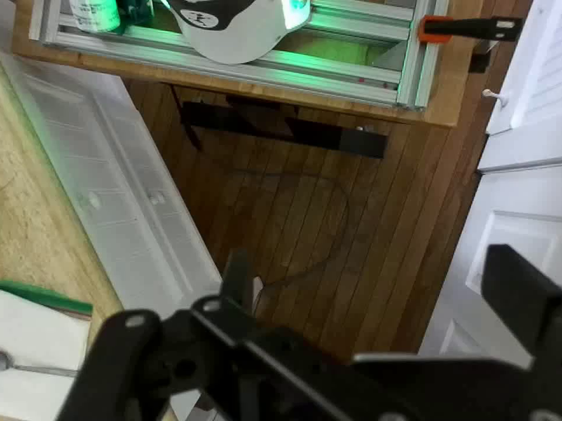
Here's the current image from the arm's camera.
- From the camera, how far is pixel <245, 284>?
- I'd estimate 133 millimeters.
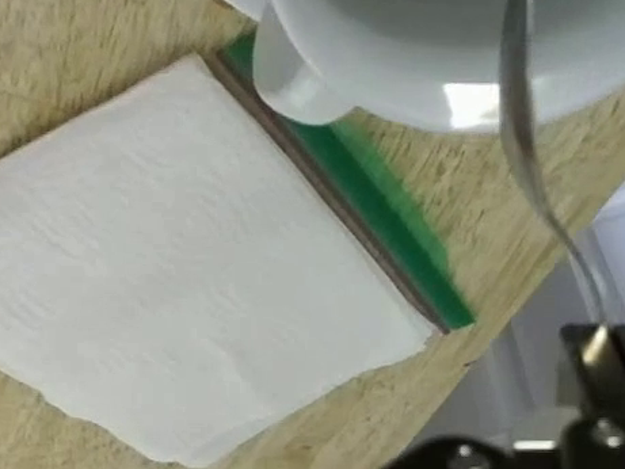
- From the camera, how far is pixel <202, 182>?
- I'd estimate 355 millimeters.
